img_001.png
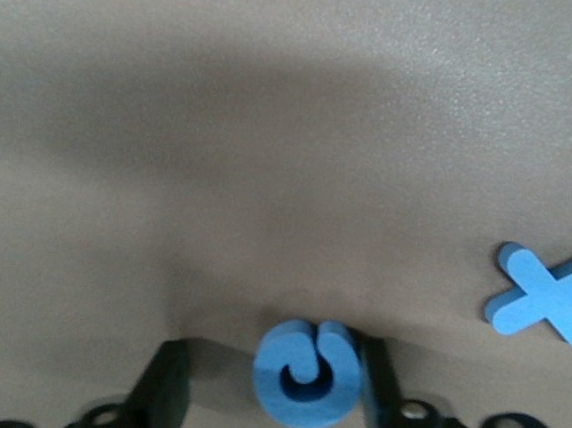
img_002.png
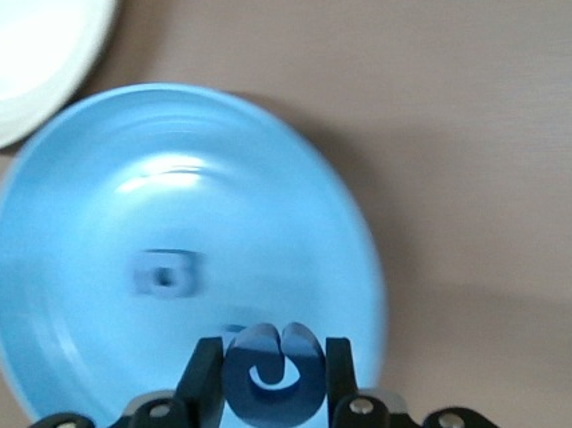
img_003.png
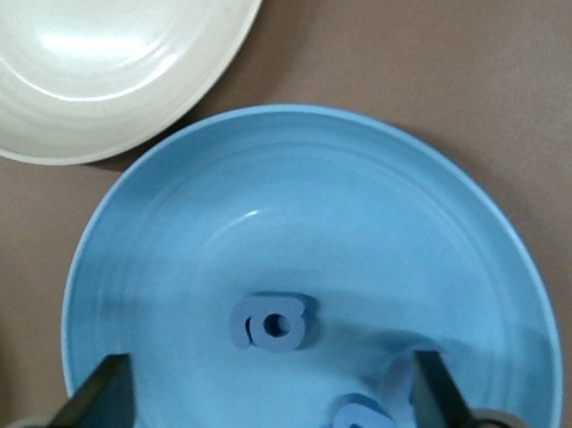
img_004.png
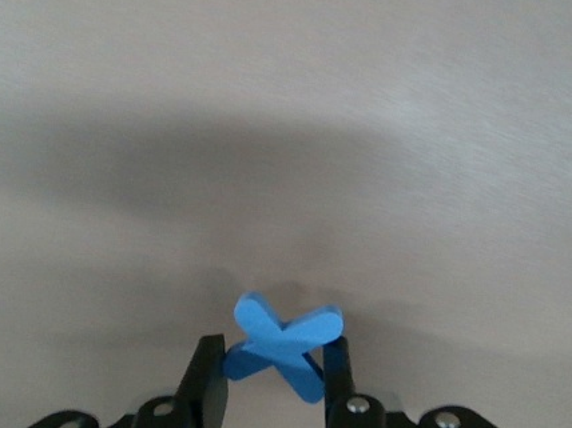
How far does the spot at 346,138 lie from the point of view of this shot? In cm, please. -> 17.1 centimeters
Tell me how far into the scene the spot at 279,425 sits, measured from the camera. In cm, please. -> 18.5 centimeters
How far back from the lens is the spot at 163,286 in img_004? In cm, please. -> 18.2 centimeters
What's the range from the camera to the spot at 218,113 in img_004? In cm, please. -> 17.3 centimeters
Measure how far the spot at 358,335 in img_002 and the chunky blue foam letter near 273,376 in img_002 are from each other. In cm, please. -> 8.9 centimeters
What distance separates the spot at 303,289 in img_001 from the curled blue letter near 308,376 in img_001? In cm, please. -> 2.5 centimeters
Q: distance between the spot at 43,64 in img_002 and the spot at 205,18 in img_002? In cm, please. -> 9.1 centimeters
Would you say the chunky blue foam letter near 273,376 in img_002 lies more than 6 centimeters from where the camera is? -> yep
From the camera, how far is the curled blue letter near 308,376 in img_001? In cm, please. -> 15.0 centimeters
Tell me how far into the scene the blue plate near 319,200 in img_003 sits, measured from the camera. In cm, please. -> 21.5 centimeters
